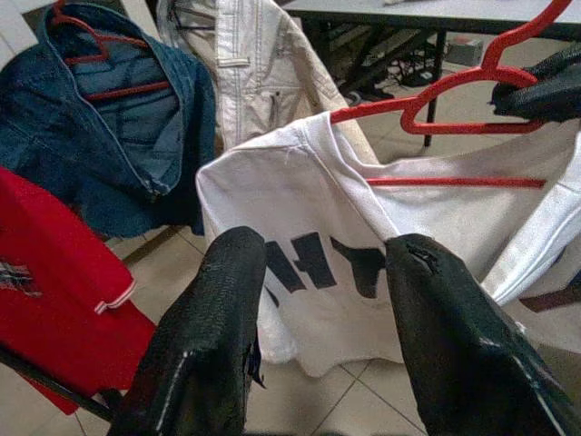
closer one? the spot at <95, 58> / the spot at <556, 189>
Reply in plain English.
In the depth comparison of the spot at <95, 58> and the spot at <556, 189>, the closer one is the spot at <556, 189>.
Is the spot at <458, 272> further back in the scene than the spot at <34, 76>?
Nope
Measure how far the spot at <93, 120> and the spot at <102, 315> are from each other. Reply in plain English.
Measured point to point, the spot at <93, 120> and the spot at <102, 315> are 11.5 inches apart.
